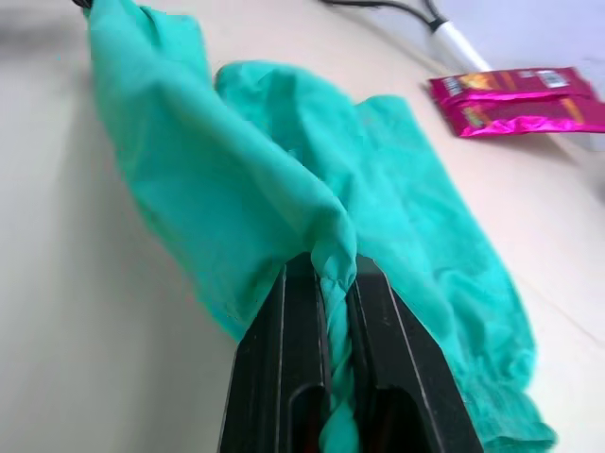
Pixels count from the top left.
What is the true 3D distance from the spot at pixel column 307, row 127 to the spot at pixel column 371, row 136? ~9.5 centimetres
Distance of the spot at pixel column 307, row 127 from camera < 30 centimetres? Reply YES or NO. YES
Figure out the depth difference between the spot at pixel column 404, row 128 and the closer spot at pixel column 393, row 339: ~29.9 centimetres
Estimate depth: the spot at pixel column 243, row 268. ~10.8 centimetres
